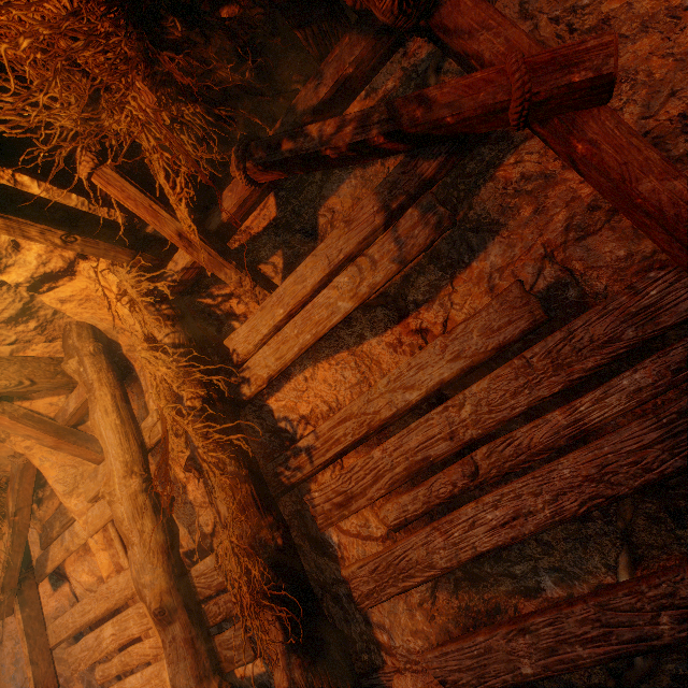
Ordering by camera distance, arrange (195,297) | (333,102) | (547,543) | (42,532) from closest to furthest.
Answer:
(547,543), (333,102), (195,297), (42,532)

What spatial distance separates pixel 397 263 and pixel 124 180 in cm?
172

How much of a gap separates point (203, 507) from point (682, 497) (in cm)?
327

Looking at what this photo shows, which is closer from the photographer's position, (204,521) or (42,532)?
(204,521)

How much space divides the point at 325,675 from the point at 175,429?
1.68 meters

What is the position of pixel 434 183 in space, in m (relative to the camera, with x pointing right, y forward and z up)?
(0.52, 1.97, 0.92)

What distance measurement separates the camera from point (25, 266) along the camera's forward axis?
2.62 meters

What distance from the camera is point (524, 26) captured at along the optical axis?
203cm

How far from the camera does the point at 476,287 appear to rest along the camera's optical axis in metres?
2.12

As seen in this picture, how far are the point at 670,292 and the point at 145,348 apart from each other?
3064 mm

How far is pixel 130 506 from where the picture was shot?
269 centimetres

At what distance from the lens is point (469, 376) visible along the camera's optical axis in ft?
6.90

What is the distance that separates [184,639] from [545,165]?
12.6ft

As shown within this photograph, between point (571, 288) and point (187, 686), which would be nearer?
point (571, 288)

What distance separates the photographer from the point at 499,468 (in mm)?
1726

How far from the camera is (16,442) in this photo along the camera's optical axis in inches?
133

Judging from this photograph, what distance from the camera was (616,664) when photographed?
1765mm

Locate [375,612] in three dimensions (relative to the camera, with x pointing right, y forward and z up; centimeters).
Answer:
(19, 203, -158)

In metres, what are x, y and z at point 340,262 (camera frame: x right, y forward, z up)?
(-0.02, 2.22, 0.52)

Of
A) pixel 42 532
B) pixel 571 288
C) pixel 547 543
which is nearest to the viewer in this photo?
pixel 571 288

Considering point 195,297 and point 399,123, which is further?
point 195,297

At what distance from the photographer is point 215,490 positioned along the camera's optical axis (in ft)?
7.07

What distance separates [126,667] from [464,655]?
3.16m
